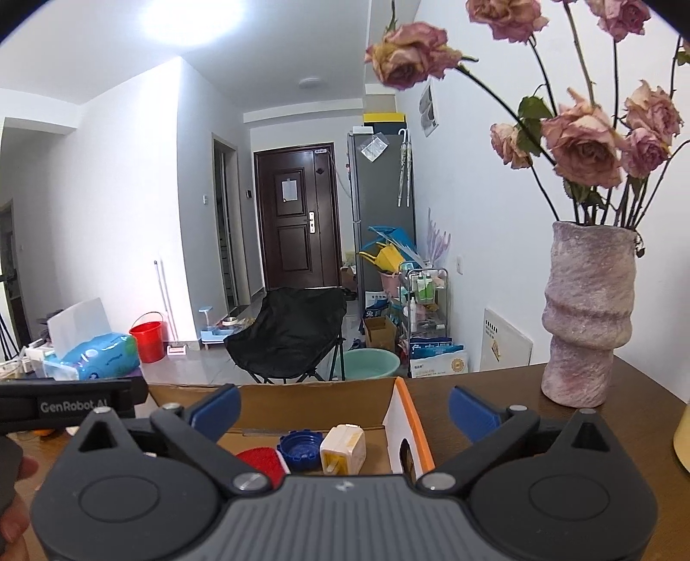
What's the depth of the yellow-white container at pixel 343,447 in this frame? -> approx. 0.279 metres
The blue cap at pixel 300,449 is how far from the camera? -> approx. 0.312 metres
Range to the spot at pixel 258,426? -> approx. 0.360 metres
